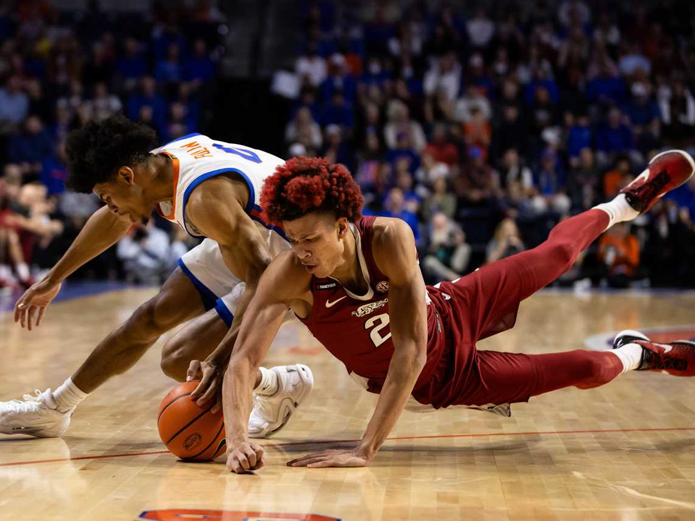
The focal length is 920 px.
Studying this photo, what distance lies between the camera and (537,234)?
12.4 m

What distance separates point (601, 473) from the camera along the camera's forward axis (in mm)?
3302

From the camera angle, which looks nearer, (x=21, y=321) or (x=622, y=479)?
(x=622, y=479)

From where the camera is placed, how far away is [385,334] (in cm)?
354

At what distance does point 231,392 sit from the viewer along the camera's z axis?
322cm

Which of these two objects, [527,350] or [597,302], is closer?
[527,350]

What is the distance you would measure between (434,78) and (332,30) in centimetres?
241

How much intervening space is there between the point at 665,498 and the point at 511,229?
356 inches

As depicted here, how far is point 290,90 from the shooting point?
1513cm

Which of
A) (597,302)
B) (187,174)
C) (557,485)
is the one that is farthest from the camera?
(597,302)

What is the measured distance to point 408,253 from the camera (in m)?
3.32

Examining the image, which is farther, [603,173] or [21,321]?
[603,173]

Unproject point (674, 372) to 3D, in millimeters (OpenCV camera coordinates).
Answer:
(1509, 517, 4254)

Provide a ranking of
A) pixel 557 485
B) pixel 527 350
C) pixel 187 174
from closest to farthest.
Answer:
1. pixel 557 485
2. pixel 187 174
3. pixel 527 350

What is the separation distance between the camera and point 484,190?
42.8ft

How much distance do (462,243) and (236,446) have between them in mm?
9275

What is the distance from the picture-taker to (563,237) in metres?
4.25

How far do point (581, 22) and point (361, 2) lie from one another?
405 centimetres

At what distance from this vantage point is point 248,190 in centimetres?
374

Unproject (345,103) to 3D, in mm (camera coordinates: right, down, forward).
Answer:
(-30, -2530, 14744)

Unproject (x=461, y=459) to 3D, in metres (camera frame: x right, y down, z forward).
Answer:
(0.44, 0.77, 3.55)

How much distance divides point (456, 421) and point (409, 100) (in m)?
10.7

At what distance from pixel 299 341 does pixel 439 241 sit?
521 centimetres
